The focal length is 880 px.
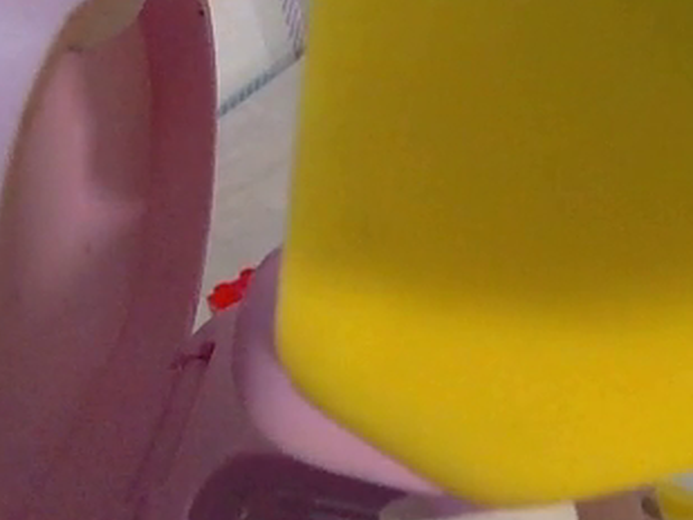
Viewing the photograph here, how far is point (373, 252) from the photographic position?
3.4cm

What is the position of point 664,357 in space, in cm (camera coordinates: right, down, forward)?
(1.2, 0.4, 3.2)

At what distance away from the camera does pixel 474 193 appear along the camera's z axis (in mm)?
31

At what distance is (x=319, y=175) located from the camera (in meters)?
0.03

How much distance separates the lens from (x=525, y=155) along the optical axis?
29 millimetres

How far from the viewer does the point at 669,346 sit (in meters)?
0.03

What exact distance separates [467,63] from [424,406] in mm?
17

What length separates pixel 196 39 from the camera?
81 mm

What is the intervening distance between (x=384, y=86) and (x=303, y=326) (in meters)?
0.01

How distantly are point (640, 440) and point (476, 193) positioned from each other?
1.2cm

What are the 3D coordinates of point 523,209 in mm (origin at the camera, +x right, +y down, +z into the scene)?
(6, -2, 30)

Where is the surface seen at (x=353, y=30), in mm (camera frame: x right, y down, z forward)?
(0, -8, 29)

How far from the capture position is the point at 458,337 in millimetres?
35

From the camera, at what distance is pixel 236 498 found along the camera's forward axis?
2.47 inches

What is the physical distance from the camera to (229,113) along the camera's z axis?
721mm
